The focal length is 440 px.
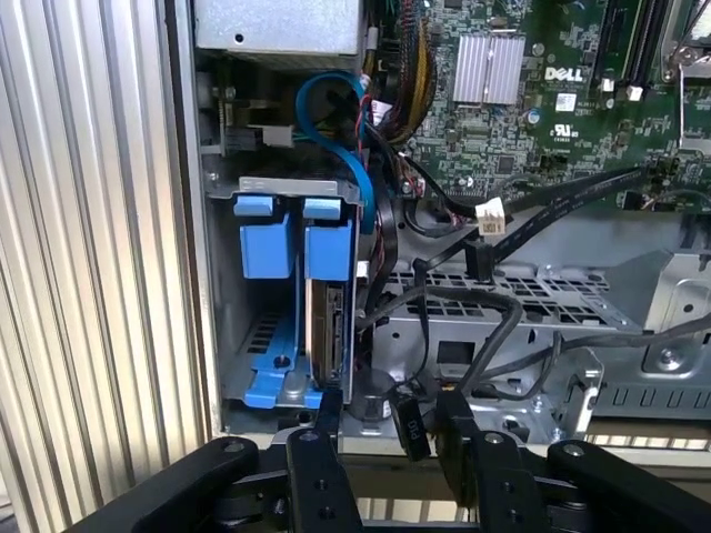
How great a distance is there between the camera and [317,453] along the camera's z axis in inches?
4.00

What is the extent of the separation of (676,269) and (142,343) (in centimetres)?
42.0

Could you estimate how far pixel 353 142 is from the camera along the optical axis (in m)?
0.250

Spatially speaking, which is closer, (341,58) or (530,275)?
(341,58)

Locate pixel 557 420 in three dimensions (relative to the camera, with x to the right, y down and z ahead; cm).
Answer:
(12.0, 8.9, 26.1)

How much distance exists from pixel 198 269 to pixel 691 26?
0.344m

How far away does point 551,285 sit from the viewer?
0.345 m

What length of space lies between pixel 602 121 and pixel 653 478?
287 millimetres

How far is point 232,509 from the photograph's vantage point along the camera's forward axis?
0.101 m

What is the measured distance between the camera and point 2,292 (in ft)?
1.258

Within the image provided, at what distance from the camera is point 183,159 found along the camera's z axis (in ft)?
0.592

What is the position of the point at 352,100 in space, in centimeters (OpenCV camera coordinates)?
(-0.2, -9.8, 25.0)

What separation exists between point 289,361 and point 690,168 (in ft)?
1.050

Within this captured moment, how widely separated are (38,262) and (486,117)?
1.262 ft

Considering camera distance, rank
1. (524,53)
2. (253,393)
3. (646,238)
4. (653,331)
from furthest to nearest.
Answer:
(646,238) → (524,53) → (653,331) → (253,393)

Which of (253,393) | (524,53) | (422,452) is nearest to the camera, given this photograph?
(422,452)

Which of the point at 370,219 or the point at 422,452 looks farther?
the point at 370,219

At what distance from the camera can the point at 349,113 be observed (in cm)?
25.5

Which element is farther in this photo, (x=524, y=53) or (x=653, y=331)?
(x=524, y=53)

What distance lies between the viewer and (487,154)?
1.051 feet

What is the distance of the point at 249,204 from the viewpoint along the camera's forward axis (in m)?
0.193

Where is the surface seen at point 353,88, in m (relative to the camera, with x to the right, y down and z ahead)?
(-0.001, -0.095, 0.227)

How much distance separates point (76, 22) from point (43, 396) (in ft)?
1.097
